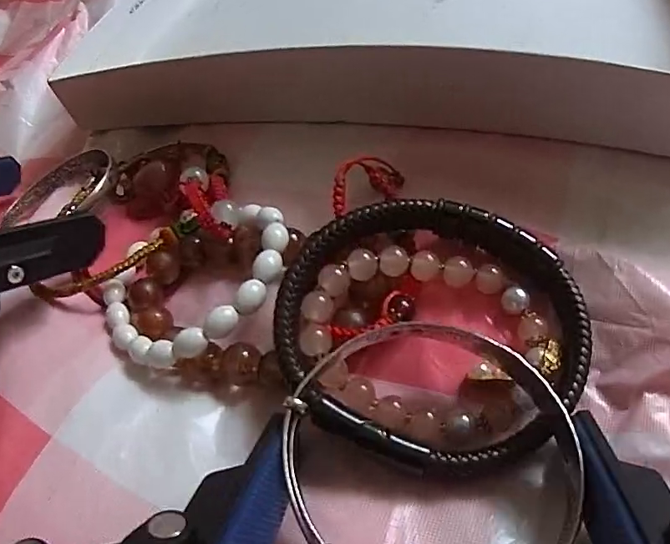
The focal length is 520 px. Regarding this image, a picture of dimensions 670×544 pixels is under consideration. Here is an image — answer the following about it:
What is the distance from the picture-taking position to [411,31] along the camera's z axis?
20.4 cm

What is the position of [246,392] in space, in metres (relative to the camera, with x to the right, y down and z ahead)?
(-0.024, 0.031, 0.133)

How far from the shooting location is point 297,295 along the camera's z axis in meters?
0.13

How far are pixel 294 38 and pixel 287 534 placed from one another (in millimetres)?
205

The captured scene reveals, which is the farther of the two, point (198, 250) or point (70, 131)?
point (70, 131)

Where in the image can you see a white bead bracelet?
[261,272]

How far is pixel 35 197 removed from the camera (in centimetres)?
20.4

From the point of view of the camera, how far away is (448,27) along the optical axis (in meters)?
0.20

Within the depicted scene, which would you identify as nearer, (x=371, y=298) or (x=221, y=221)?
(x=371, y=298)

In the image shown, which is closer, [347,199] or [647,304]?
[647,304]

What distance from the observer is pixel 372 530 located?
0.327 ft

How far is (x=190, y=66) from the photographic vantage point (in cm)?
17.5

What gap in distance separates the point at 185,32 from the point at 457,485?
0.27 meters

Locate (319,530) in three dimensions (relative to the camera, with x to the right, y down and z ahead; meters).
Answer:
(-0.005, 0.055, 0.101)

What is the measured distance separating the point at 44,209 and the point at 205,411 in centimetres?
12.8

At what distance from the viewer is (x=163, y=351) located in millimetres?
132

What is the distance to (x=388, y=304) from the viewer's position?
0.426ft

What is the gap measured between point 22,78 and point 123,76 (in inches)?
5.71

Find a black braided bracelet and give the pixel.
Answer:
(428, 214)
